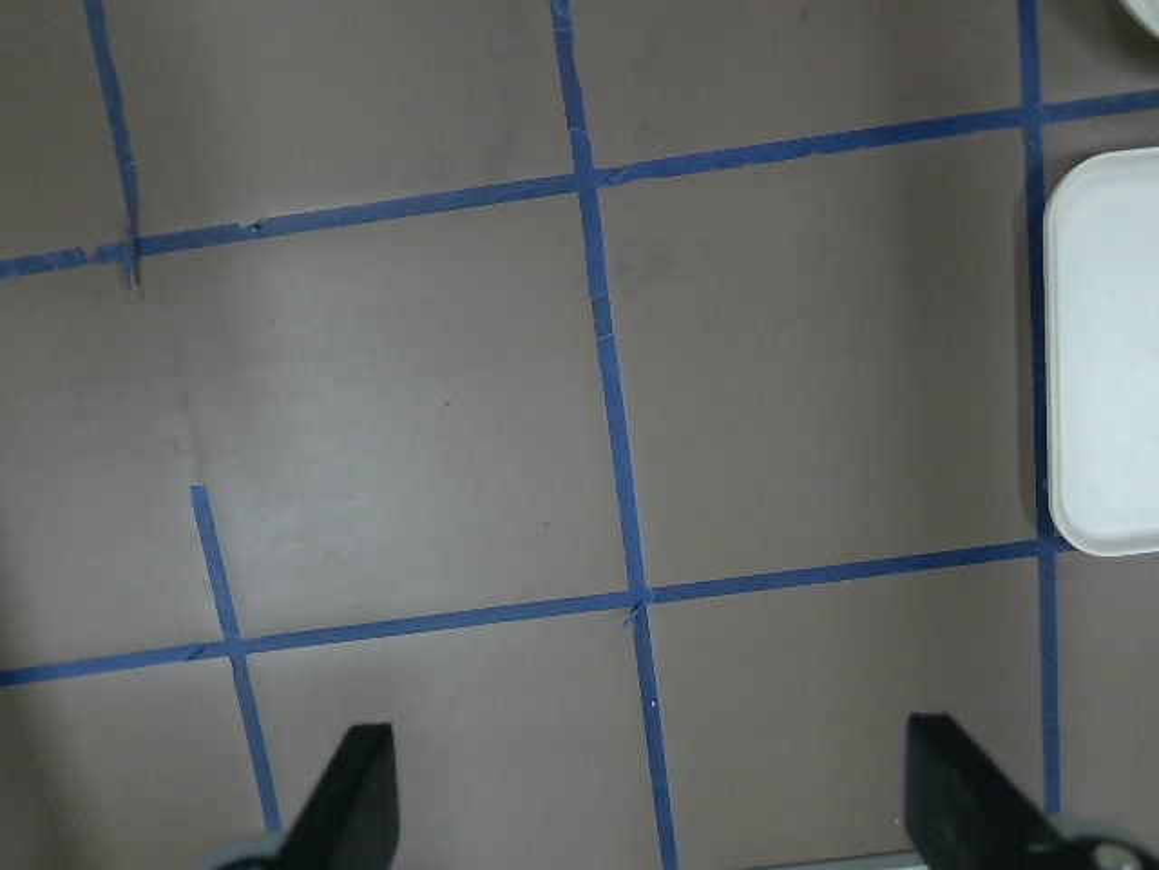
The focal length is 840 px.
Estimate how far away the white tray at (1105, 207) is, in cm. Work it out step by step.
Physical size ≈ 22.4 cm
Edge pixels: (1101, 154), (1101, 553)
Size in pixels = 553 - 154 = 399 px
Distance from the camera = focal length · physical size / size in pixels = 840 · 22.4 / 399 = 47.2 cm
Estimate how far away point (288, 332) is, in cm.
47.3
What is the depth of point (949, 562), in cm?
49.6
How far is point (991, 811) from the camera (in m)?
0.115
